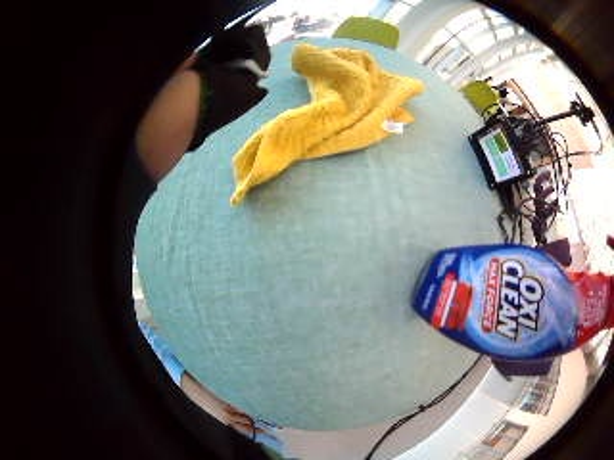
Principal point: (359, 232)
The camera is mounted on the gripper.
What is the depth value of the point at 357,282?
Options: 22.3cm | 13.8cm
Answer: 13.8cm
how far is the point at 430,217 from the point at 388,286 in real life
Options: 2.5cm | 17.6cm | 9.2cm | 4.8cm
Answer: 9.2cm
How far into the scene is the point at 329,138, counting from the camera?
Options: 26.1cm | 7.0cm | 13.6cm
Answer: 13.6cm
